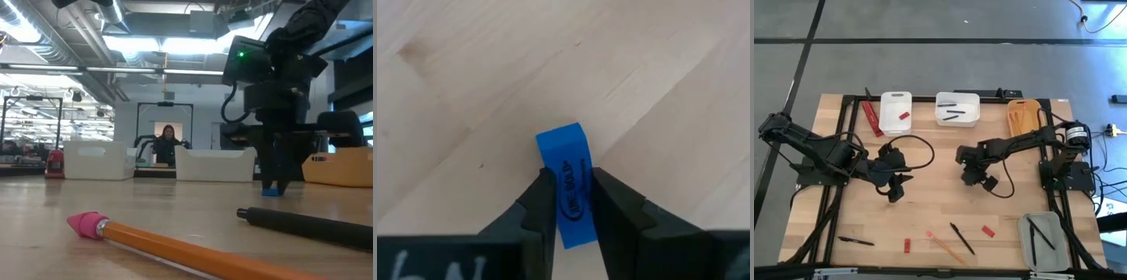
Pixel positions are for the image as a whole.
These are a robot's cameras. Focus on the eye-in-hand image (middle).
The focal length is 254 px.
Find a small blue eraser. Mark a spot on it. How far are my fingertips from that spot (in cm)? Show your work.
Where the fingertips would meet: pixel (575, 181), depth: about 10.9 cm
Small blue eraser: pixel (563, 148), depth: about 9.4 cm
Ahead = object depth - fingertip depth = 9.4 - 10.9 = -1.5 cm
Right of the fingertips: about -0.6 cm
Down from the fingertips: about -1.5 cm
Straight-line distance = sqrt(ahead^2 + right^2 + down^2) = sqrt((-1.5)^2 + (-0.6)^2 + (-1.5)^2) = 2.2 cm
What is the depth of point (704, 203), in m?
0.106
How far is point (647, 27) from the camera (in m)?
0.103
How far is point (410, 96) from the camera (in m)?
0.101
